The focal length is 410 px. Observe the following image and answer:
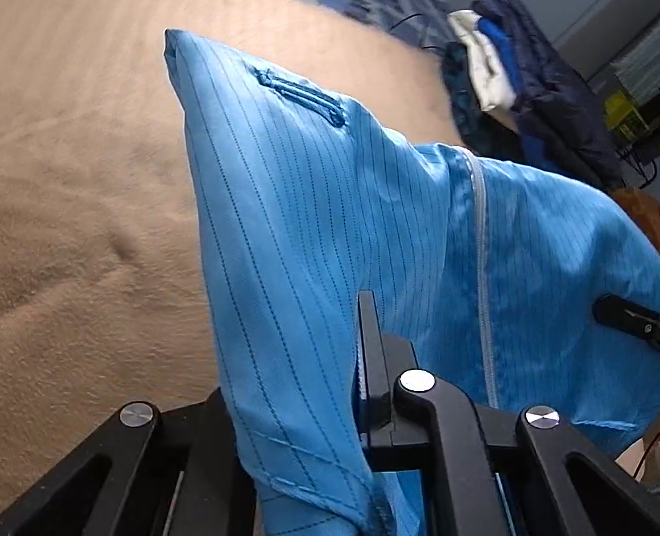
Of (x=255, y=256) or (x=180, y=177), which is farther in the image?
(x=180, y=177)

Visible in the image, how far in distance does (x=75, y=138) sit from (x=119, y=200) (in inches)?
2.44

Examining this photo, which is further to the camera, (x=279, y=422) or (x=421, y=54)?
(x=421, y=54)

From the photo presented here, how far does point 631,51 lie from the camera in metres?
1.385

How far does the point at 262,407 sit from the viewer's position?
0.072 metres

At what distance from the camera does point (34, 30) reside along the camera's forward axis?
0.753 ft

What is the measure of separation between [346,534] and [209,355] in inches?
7.20

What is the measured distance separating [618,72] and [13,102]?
234.4 centimetres

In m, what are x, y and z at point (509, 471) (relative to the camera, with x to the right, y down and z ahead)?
(0.037, 0.045, 0.072)

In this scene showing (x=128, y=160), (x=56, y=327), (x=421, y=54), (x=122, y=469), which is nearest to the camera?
(x=122, y=469)

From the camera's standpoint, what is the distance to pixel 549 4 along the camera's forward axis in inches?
60.96

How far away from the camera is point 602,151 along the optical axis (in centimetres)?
49.6

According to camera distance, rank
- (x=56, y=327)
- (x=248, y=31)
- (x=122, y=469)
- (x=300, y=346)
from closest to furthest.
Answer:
1. (x=122, y=469)
2. (x=300, y=346)
3. (x=56, y=327)
4. (x=248, y=31)

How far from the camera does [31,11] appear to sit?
0.231 m

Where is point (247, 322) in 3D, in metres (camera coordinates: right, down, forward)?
(-0.016, 0.011, 0.078)

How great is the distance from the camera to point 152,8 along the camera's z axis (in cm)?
31.9

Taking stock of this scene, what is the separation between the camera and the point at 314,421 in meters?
0.072

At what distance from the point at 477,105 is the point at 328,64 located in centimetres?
23.3

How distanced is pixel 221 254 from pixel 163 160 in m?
0.212

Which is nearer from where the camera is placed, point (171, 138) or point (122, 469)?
point (122, 469)

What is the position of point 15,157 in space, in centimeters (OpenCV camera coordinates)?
(-20.9, -6.2, 19.8)

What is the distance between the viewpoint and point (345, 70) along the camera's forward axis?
0.452m

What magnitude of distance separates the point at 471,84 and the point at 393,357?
0.556 metres
